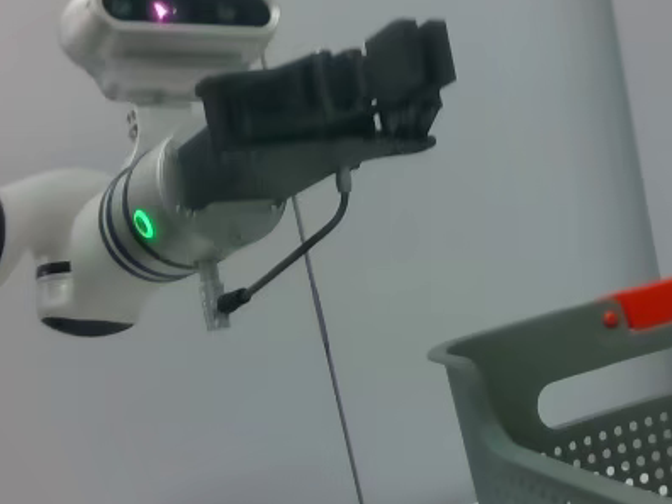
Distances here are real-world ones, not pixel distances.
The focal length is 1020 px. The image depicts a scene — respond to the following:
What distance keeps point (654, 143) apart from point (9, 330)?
53.9 centimetres

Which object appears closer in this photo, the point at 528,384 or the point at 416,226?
the point at 528,384

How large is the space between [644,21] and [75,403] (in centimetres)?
54.4

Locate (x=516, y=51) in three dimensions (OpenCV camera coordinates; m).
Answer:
(0.154, -0.170, 0.876)

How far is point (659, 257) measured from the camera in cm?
89.4

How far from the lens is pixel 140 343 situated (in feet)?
2.621

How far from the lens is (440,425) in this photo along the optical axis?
874 millimetres

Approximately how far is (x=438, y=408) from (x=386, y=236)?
6.12 inches

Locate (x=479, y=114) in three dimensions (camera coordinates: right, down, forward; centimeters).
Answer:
(12.1, -11.6, 87.0)

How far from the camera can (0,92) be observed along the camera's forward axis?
76.4 cm

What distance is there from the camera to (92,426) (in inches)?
31.19

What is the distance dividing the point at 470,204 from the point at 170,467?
0.328 metres

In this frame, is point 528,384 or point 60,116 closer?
point 528,384

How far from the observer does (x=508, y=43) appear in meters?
0.874

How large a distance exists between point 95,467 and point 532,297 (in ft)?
1.276

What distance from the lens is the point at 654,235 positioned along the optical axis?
0.894 metres

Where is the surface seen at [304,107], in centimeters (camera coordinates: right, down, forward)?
(-1.2, -5.5, 39.9)

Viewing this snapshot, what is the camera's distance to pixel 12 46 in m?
0.764

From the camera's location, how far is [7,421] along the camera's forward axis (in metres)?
0.776

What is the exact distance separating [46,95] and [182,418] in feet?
0.864

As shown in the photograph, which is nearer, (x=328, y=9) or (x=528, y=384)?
(x=528, y=384)
